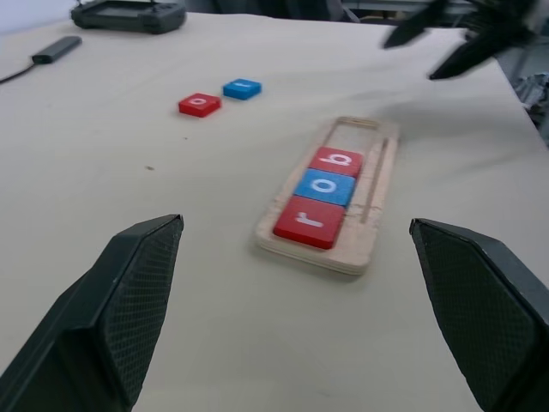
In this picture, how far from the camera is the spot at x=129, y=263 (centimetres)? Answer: 6.7 cm
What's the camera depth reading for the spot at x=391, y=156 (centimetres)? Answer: 23.5 cm
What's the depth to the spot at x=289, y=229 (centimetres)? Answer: 16.8 cm
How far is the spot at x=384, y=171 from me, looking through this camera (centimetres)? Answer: 21.9 cm
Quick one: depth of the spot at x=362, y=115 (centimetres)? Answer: 30.2 cm
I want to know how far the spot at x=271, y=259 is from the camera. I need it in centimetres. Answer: 16.9 cm
